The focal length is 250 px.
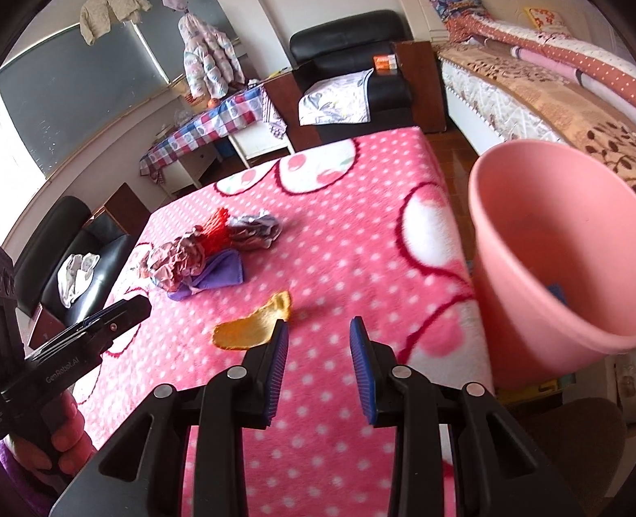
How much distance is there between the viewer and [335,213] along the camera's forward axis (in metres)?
0.247

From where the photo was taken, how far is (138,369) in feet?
0.682

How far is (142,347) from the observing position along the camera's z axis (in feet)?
0.750

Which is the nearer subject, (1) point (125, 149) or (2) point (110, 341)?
(2) point (110, 341)

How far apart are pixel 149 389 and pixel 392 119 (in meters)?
1.418

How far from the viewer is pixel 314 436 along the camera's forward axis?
0.125 m

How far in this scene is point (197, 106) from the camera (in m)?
1.501

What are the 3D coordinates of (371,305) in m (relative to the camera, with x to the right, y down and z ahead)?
(0.038, 0.033, 0.171)

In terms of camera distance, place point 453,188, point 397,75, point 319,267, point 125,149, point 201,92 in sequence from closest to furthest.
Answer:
point 319,267, point 453,188, point 397,75, point 201,92, point 125,149

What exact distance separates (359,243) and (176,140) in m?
1.837

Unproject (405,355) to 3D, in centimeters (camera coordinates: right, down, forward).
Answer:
(5.3, 5.9, 13.8)

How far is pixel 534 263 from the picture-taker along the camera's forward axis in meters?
0.263

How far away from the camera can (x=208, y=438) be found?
47 mm

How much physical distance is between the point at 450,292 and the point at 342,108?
125.6 cm

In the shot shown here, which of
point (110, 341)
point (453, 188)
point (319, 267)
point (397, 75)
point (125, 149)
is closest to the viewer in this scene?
point (110, 341)

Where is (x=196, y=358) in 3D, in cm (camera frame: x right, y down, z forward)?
(-10.9, 9.0, 19.4)

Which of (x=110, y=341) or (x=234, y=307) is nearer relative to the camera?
(x=110, y=341)

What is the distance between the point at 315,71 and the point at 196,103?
922 millimetres

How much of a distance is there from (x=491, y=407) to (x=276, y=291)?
183mm

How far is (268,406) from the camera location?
0.222 feet

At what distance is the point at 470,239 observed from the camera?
72.7 cm

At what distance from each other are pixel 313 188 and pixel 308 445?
259mm

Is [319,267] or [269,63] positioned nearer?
[319,267]
